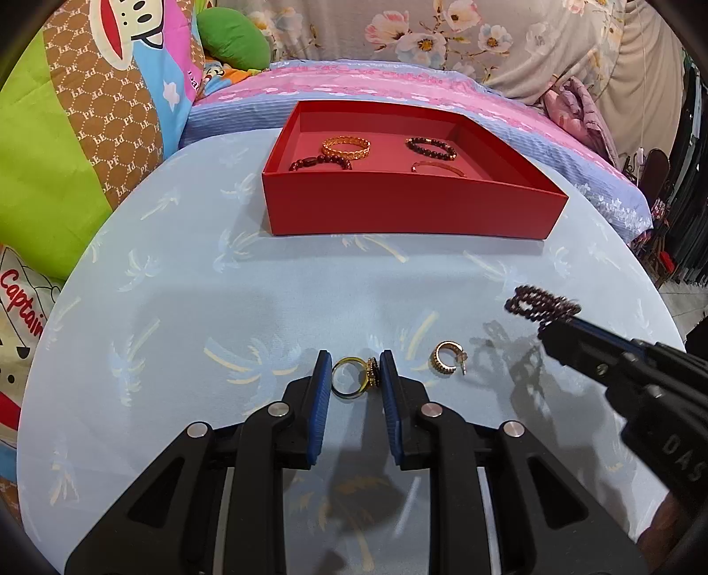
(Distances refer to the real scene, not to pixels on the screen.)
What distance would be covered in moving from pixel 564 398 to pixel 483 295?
86 millimetres

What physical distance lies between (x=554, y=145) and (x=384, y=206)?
521mm

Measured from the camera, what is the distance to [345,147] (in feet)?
0.97

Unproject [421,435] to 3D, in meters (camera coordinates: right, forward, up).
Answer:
(0.019, 0.069, -0.043)

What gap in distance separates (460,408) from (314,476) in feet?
0.24

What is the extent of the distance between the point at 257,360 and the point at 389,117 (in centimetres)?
34.8

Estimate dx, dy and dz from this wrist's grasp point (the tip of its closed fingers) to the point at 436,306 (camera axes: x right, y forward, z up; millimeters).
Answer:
(48, 22, 24)

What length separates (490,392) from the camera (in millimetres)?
120

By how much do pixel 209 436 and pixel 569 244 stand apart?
0.31 meters

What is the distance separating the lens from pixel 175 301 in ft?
0.47

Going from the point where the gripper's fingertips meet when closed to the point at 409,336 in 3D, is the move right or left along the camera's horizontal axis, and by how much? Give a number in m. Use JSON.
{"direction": "right", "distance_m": 0.029}

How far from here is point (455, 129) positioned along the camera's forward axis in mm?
336

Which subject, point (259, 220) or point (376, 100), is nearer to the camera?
point (259, 220)

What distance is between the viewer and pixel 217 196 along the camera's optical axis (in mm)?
217

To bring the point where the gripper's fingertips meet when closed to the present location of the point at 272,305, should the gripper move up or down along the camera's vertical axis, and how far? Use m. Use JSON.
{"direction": "up", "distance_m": 0.025}

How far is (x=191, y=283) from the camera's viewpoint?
152 mm

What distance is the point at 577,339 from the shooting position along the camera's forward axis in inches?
3.44

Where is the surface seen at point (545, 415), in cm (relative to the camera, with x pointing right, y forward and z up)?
(10.4, 10.9, -7.0)

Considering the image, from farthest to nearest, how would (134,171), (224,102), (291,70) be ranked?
(291,70), (224,102), (134,171)

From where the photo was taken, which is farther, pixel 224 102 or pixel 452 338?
pixel 224 102

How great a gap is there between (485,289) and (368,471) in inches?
5.10

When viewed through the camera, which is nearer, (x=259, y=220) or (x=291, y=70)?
(x=259, y=220)

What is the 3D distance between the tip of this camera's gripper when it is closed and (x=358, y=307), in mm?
30

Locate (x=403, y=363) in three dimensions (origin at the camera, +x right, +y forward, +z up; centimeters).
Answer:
(2.4, 12.9, -3.7)

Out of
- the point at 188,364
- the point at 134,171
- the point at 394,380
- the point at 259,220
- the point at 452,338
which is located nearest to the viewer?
the point at 394,380

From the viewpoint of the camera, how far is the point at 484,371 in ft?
0.42

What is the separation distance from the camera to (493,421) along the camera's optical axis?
11.0 centimetres
